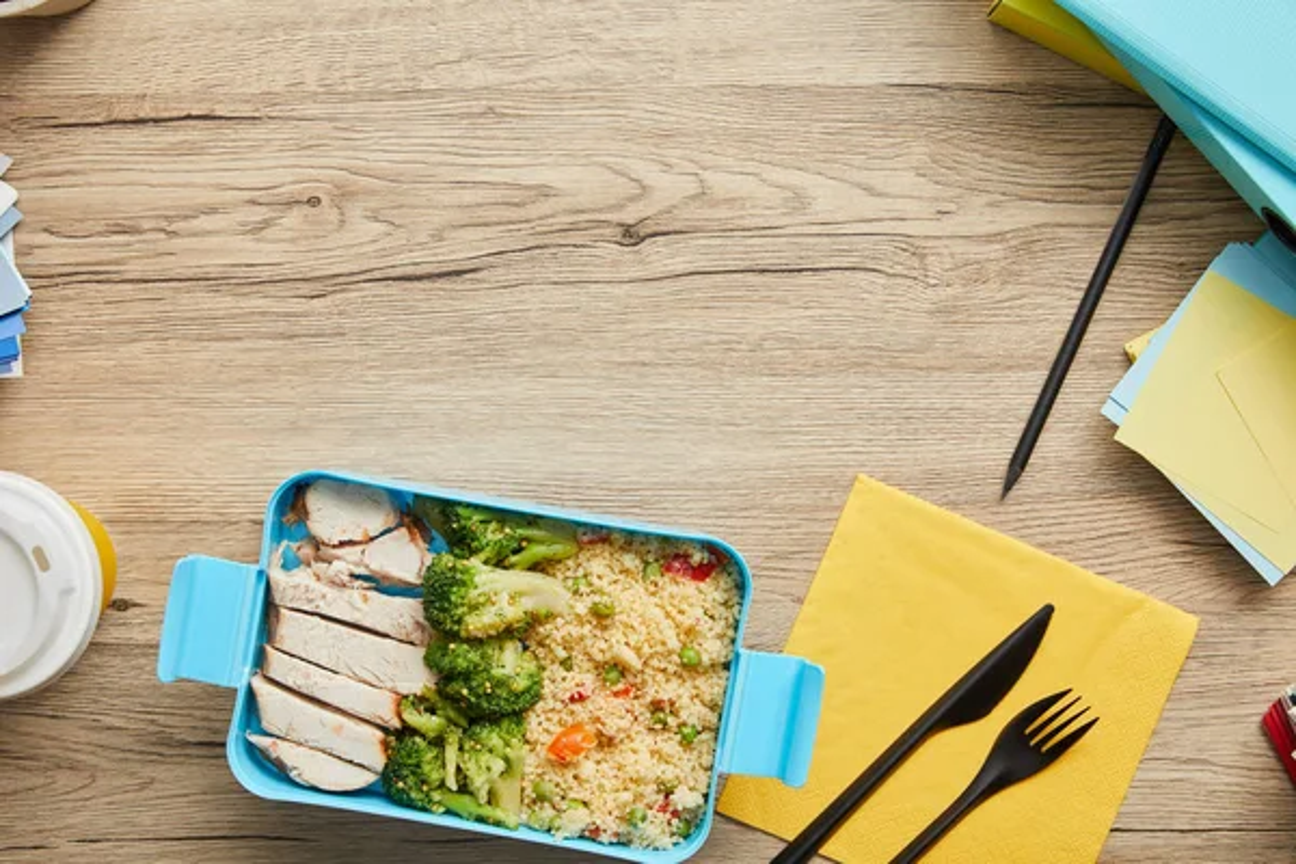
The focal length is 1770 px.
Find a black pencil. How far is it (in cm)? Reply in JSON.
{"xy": [1089, 301], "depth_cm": 80.5}
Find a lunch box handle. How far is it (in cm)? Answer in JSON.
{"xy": [772, 718], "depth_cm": 74.8}
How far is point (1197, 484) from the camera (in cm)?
80.1
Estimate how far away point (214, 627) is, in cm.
74.3
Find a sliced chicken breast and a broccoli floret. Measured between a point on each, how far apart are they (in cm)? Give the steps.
Sliced chicken breast: at (351, 651), depth ≈ 75.4 cm
Broccoli floret: at (500, 534), depth ≈ 75.6 cm
Difference across the image ≈ 8.0 cm
Depth difference = 75.6 - 75.4 = 0.2 cm
Total distance = √(difference across the image² + depth difference²) = √(8.0² + 0.2²) = 8.0 cm
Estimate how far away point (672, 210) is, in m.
0.812
